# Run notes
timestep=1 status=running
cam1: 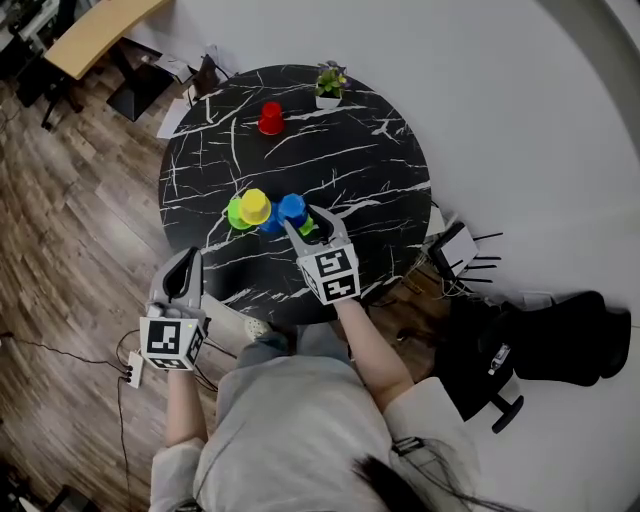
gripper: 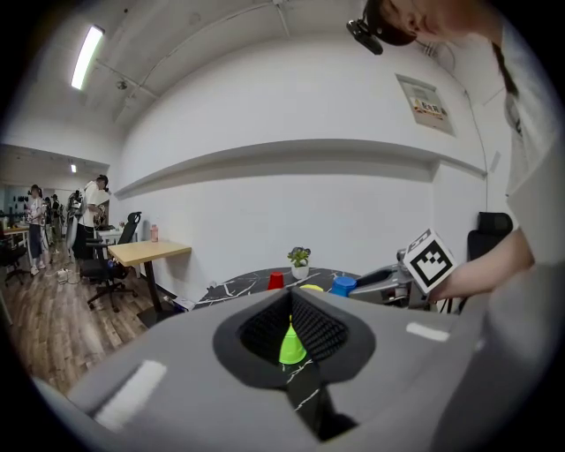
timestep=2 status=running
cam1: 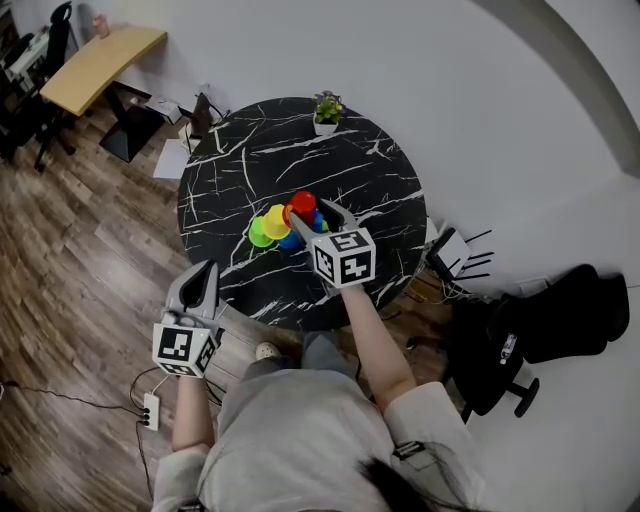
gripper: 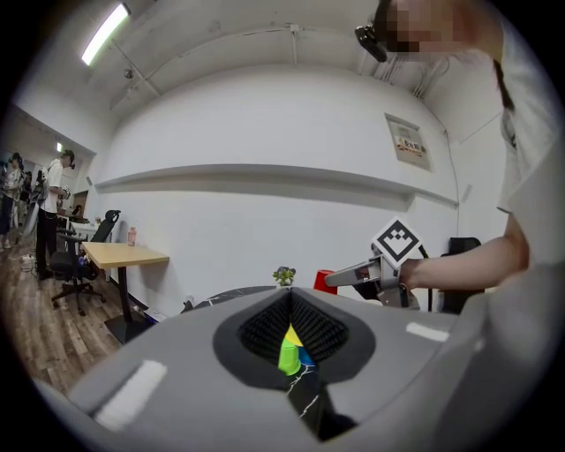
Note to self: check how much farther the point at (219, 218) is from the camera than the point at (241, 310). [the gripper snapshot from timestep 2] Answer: About 88.0 centimetres.
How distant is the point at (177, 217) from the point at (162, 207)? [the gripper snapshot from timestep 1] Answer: About 34.2 centimetres.
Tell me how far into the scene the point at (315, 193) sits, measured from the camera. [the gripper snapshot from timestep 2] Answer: About 92.9 centimetres.
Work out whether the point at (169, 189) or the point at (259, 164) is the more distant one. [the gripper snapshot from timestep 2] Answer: The point at (169, 189).
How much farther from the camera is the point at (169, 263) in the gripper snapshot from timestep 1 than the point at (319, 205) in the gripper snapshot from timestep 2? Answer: 28.3 centimetres.
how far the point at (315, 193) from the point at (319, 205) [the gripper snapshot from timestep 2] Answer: About 8.9 centimetres.
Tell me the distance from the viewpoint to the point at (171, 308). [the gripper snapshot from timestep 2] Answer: About 87.2 centimetres.
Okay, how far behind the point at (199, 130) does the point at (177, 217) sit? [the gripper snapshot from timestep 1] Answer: About 26.3 centimetres.
